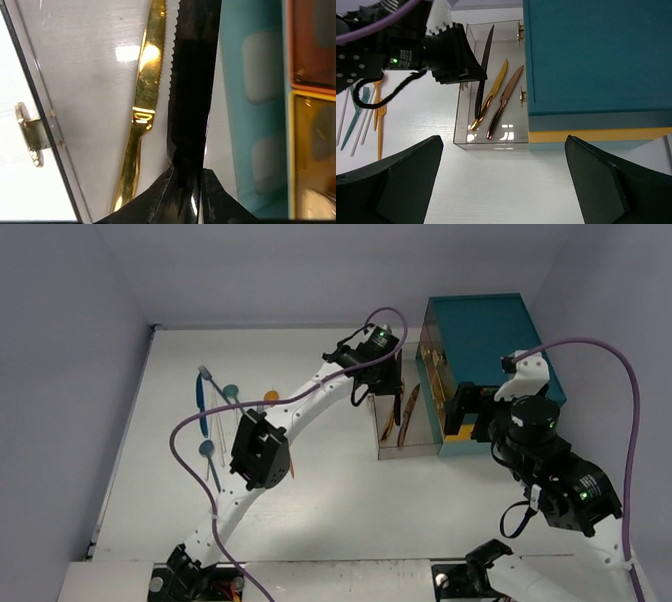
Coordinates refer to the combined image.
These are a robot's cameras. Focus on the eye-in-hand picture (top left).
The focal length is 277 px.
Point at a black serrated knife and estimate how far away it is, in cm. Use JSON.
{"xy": [192, 73], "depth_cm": 12.6}
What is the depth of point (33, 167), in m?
0.197
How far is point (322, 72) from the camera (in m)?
0.170
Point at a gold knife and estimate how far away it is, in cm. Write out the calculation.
Location: (145, 102)
Endpoints: (135, 89), (158, 93)
Apparent size = sqrt((158 - 135)**2 + (93 - 89)**2) = 23 px
Actual size ~ 1.9 cm
Depth = focal length * actual size / apparent size = 277 * 1.9 / 23 = 22.9 cm
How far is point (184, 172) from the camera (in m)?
0.140
